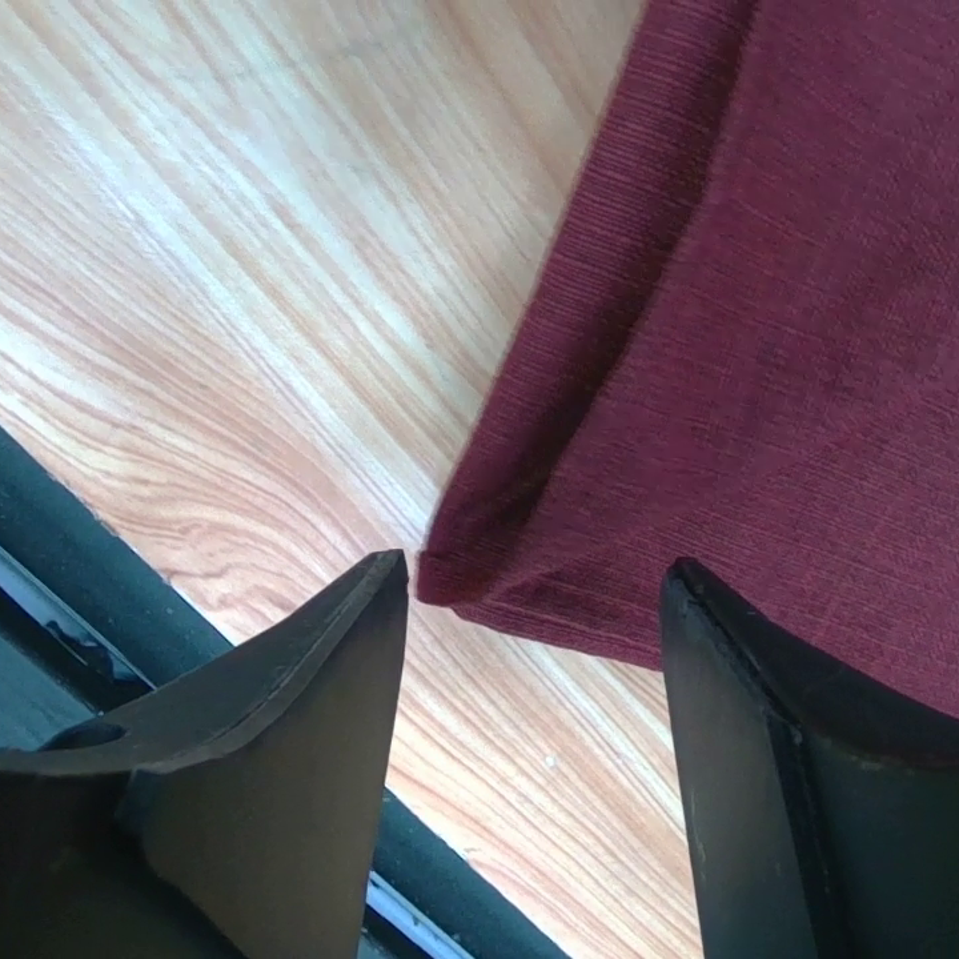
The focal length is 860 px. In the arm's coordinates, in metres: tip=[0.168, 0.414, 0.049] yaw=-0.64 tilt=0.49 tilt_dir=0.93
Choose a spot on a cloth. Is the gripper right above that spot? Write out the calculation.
Cloth: pixel (947, 368)
Spot straight below the gripper: (529, 501)
Error right in the picture ≈ 0.081 m
Error up in the picture ≈ 0.028 m
Picture right, in the arm's axes = (cos(yaw), sin(yaw)) = (cos(-0.64), sin(-0.64)) = (0.802, -0.597)
Picture up, in the arm's axes = (-sin(yaw), cos(yaw)) = (0.597, 0.802)
Move = error right × picture right + error up × picture up = 0.081 × (0.802, -0.597) + 0.028 × (0.597, 0.802) = (0.082, -0.026) m
New position = tip + move = (0.168, 0.414) + (0.082, -0.026) = (0.250, 0.388) m
Distance to move = √(0.082² + (-0.026)²) = 0.086 m
Lined up (within 0.02 m)? 0.086 ≥ 0.02, so no
